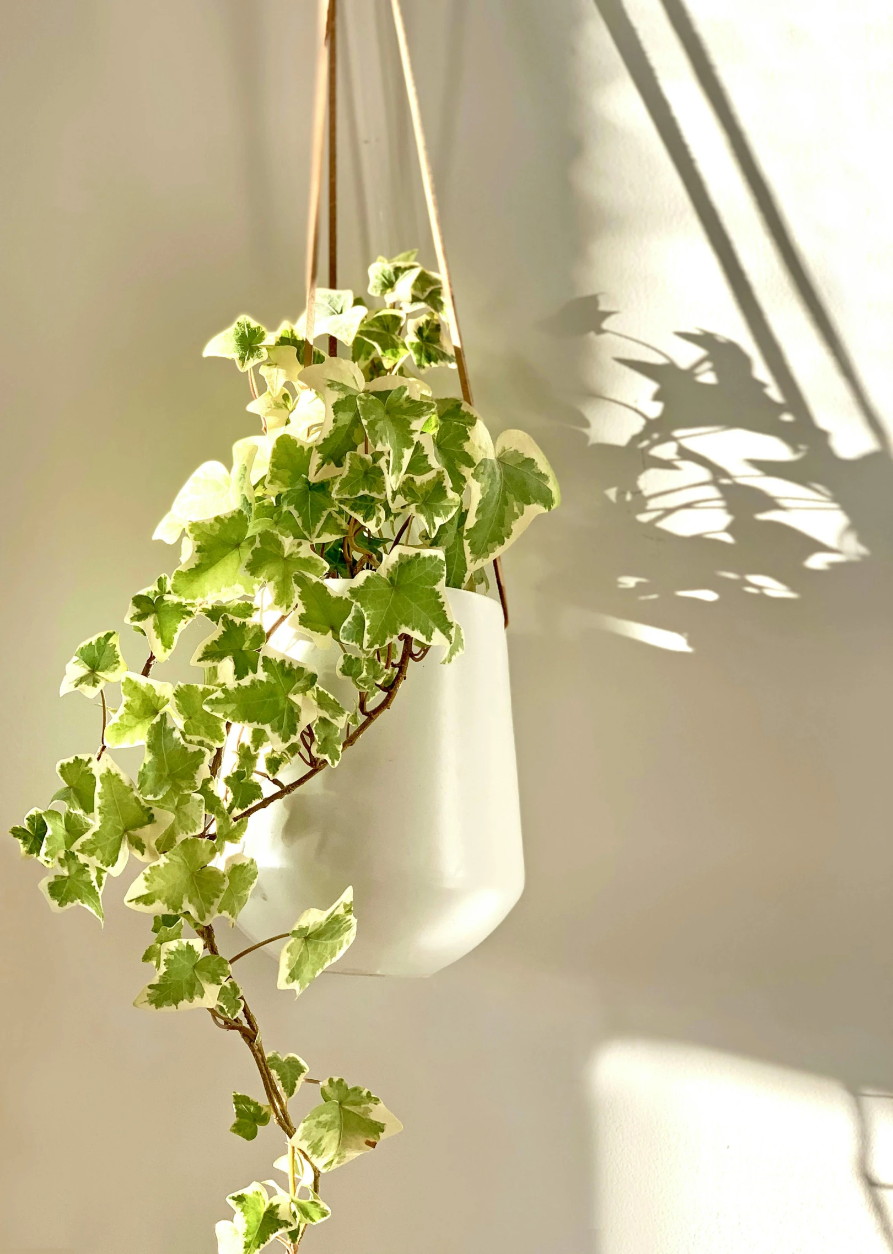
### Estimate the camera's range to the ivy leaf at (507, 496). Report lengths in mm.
571mm

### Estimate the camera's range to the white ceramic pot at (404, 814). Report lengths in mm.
531mm

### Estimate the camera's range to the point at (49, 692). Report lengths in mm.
636mm

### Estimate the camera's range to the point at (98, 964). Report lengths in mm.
625mm

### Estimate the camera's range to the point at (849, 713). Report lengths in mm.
659mm

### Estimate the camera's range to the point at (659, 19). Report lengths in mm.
712mm

